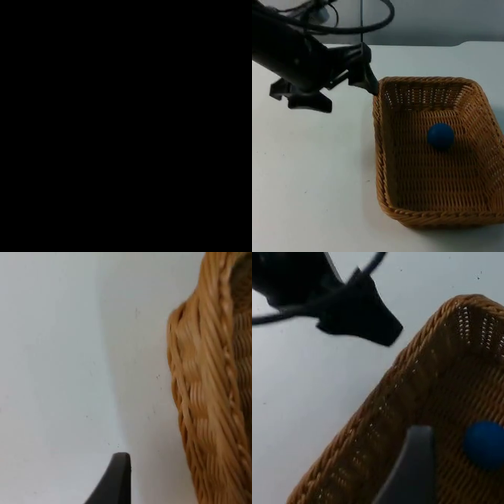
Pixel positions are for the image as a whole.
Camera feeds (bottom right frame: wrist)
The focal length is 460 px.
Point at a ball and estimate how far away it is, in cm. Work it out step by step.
Position in the image: (487, 443)
Opposite edges: (471, 460), (503, 428)
Size in the image = sqrt((503 - 471)^2 + (460 - 428)^2) = 45 px
Actual size: about 4.3 cm
Depth = focal length * actual size / size in the image = 460 * 4.3 / 45 = 44.0 cm
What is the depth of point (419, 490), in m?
0.08
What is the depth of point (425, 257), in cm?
61.3
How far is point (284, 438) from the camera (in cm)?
48.9
